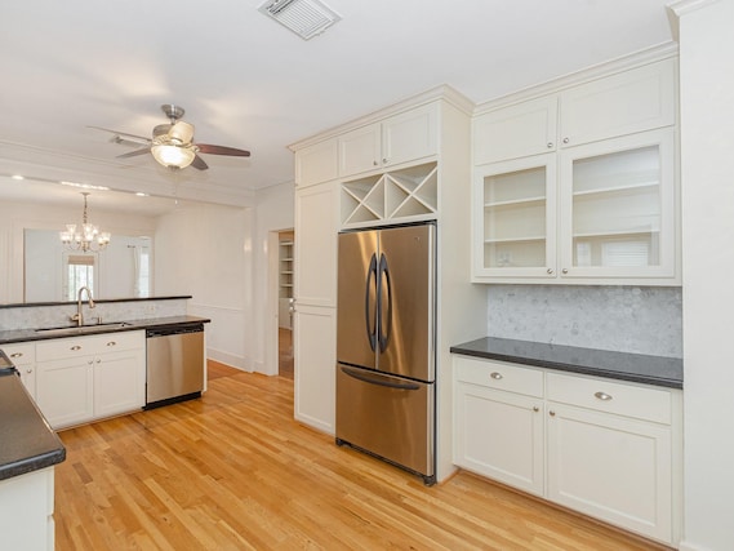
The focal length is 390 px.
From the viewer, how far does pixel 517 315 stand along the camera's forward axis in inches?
120

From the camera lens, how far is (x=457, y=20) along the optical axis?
6.33 ft

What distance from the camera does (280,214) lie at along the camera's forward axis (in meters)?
5.20

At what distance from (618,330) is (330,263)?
214cm

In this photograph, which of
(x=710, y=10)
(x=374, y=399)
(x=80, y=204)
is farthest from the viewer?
(x=80, y=204)

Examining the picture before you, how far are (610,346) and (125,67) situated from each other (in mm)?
3515

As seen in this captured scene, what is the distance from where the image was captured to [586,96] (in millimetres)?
2438

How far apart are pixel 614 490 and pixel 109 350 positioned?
4144 mm

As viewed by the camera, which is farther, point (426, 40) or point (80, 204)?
point (80, 204)

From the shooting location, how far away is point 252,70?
7.82ft

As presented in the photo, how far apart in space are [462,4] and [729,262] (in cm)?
168

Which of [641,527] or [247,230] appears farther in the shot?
[247,230]

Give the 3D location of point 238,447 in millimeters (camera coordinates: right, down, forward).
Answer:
(-1055, 1401, 3188)

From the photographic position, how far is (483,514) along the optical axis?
2325 mm

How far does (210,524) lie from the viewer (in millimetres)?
2210

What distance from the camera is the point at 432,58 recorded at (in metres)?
2.28

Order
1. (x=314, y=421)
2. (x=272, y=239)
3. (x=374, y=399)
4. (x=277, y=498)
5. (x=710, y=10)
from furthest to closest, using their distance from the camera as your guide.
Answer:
(x=272, y=239)
(x=314, y=421)
(x=374, y=399)
(x=277, y=498)
(x=710, y=10)

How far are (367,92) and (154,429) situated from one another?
11.1 ft

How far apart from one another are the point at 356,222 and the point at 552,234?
1.46 metres

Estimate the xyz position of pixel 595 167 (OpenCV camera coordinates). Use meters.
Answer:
(1.43, -0.68, 2.49)

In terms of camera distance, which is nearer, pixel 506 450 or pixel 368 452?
pixel 506 450

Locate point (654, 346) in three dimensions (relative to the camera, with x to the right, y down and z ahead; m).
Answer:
(1.78, 0.44, 2.46)

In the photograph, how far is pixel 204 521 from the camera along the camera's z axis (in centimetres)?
223
